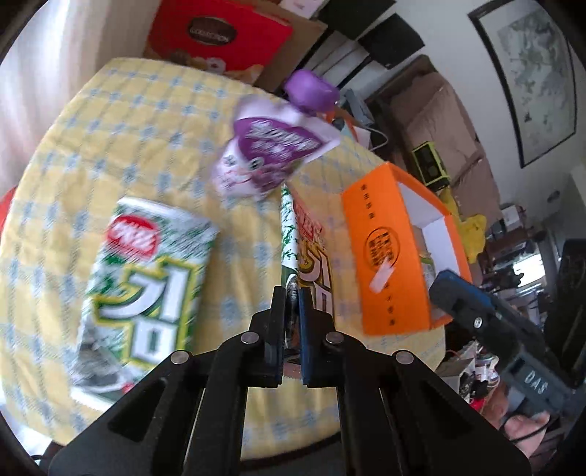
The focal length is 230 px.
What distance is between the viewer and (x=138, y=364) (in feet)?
0.298

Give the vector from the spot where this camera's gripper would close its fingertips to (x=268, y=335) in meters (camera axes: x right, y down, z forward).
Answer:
(-0.008, 0.003, -0.051)

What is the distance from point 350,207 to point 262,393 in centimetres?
21.0

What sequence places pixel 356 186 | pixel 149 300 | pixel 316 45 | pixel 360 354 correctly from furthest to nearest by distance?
pixel 316 45 > pixel 356 186 > pixel 149 300 > pixel 360 354

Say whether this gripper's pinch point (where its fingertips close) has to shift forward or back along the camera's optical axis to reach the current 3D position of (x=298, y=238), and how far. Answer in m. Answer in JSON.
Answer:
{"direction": "forward", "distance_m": 0.020}

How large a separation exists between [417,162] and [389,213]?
0.568 m

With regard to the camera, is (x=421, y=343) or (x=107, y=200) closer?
(x=107, y=200)

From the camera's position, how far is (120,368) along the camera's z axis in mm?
84

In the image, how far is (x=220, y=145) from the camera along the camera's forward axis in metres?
0.196

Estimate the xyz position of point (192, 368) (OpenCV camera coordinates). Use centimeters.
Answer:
(-3.4, 4.6, 6.3)

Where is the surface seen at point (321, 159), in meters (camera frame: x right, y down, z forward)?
(0.040, -0.100, 0.282)

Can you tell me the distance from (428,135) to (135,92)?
102.5 centimetres

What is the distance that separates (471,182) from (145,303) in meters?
1.690

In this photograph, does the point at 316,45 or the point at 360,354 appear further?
the point at 316,45

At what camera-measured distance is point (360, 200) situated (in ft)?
0.795

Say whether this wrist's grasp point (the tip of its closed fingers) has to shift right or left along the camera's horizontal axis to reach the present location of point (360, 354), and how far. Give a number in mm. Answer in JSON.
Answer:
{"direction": "right", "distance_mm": 24}

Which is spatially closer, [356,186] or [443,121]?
[356,186]

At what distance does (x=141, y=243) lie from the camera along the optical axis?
0.118m

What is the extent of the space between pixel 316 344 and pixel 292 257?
0.066m

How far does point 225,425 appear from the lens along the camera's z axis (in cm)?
3.9

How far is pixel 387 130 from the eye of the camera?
79.9cm

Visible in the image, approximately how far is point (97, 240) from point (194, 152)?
4.39 inches

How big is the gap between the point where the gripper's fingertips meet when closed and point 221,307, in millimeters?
52

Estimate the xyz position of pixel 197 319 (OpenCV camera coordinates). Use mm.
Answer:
(-61, 55, 133)

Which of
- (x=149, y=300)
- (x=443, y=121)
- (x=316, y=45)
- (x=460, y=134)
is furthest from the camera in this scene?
(x=460, y=134)

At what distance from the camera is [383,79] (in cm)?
85.8

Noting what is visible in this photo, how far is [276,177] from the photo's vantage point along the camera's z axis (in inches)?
7.08
